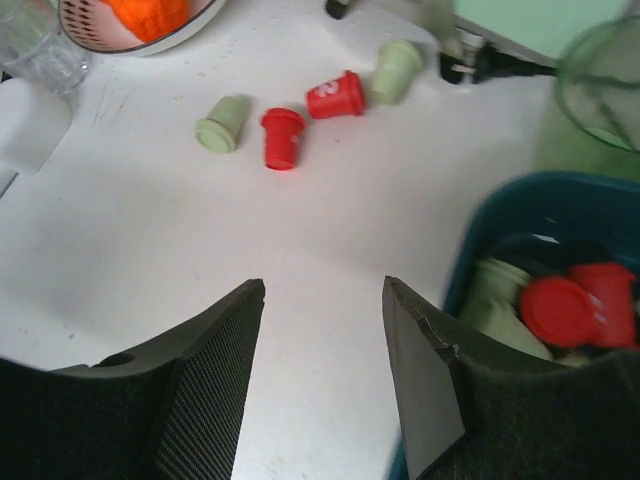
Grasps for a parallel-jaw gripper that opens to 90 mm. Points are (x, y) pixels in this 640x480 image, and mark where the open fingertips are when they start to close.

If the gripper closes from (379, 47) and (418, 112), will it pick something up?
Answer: Yes

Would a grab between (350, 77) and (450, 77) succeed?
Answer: No

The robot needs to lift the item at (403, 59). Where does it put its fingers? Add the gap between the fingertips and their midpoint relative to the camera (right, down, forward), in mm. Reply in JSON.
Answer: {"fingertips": [[369, 55], [421, 105]], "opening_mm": 70, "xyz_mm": [58, -133, 319]}

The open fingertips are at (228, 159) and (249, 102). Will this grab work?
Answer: Yes

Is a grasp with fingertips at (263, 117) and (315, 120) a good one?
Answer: No

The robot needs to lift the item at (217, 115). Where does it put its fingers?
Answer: [[204, 157], [250, 103]]

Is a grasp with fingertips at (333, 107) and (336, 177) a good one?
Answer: No

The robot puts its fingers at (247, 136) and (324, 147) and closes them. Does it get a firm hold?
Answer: Yes

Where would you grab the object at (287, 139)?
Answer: [[252, 144], [314, 152]]

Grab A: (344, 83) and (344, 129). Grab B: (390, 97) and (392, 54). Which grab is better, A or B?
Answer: A

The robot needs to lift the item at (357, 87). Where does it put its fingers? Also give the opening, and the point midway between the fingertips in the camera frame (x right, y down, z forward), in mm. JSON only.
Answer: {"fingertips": [[339, 73], [350, 142]], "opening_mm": 70, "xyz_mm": [18, -111, 321]}

